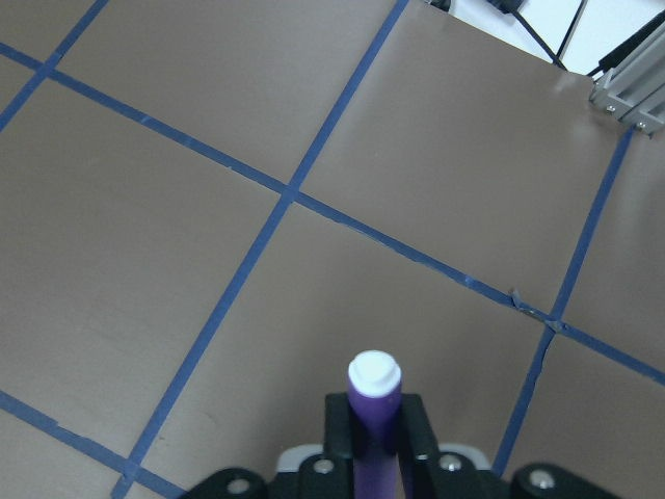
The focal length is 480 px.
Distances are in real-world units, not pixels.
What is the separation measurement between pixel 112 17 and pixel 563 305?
47.2cm

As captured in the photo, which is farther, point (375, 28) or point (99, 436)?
point (375, 28)

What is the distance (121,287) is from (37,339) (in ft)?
0.226

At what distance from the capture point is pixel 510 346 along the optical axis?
391 millimetres

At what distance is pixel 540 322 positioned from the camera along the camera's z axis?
0.399m

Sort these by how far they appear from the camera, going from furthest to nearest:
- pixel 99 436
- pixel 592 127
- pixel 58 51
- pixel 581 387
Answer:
pixel 592 127 → pixel 58 51 → pixel 581 387 → pixel 99 436

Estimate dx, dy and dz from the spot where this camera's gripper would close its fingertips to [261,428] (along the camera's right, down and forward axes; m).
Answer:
(-0.067, 0.074, 0.197)

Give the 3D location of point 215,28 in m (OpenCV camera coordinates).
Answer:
(-0.110, -0.205, 0.443)

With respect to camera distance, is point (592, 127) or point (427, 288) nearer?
point (427, 288)

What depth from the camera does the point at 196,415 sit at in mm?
356

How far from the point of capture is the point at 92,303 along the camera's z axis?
14.56 inches

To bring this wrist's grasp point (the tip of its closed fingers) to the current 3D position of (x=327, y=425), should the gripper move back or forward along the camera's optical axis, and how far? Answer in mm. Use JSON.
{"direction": "back", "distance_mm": 26}

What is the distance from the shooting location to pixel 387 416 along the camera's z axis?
0.455ft

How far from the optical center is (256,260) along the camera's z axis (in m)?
0.391

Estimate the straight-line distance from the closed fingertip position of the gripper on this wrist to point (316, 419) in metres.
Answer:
0.216

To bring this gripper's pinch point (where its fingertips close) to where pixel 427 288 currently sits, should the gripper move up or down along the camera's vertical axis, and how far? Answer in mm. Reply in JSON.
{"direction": "up", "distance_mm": 27}

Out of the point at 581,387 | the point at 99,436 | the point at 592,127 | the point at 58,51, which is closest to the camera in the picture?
the point at 99,436

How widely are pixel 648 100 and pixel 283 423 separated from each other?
0.412 metres

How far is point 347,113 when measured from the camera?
433 mm

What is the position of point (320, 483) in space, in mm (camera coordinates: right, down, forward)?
(-3, 52, 109)

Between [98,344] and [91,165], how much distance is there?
0.483 ft

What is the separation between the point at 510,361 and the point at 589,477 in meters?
0.103

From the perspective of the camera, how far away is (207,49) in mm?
437

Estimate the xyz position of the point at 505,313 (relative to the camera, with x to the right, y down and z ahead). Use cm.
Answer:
(14.1, 5.1, 39.8)

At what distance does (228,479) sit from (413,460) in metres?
0.044

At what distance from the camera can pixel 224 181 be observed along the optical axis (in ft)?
1.332

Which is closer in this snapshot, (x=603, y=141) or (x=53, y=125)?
(x=53, y=125)
